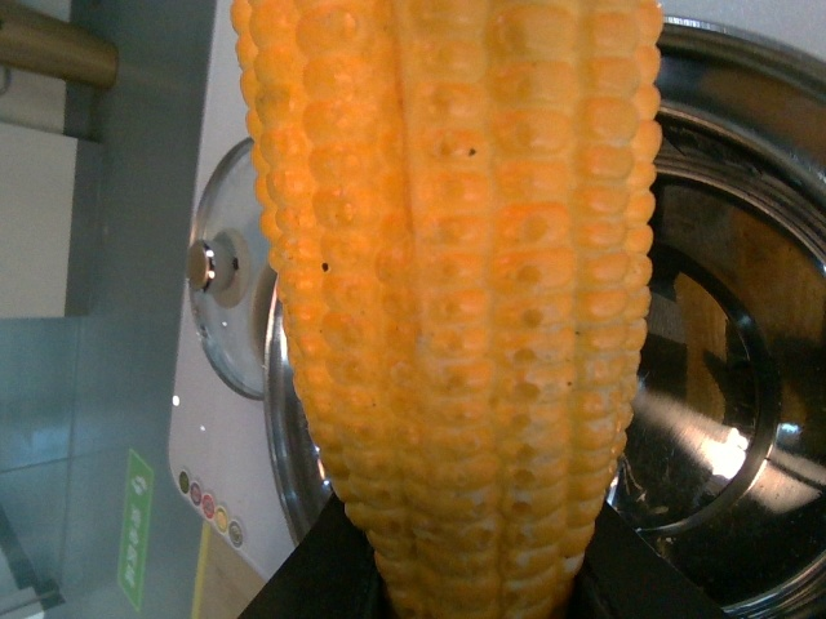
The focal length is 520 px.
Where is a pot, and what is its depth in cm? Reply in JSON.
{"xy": [723, 388], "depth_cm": 20.6}
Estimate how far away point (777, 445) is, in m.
0.19
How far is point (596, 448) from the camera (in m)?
0.06
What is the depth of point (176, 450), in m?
0.59
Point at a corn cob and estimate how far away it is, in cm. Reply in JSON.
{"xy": [452, 297], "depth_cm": 5.5}
